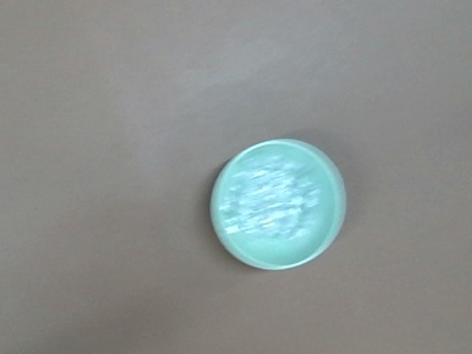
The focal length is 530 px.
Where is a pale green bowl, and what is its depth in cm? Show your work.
Position in the image: (271, 252)
Edges: (211, 204), (346, 204)
Size in pixels = 346 − 211 = 135 px
Physical size ≈ 14.1 cm
Depth = focal length × physical size ÷ size in pixels = 530 × 14.1 ÷ 135 = 55.4 cm
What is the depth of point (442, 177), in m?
0.61
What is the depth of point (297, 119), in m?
0.59
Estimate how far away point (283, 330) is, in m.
0.61
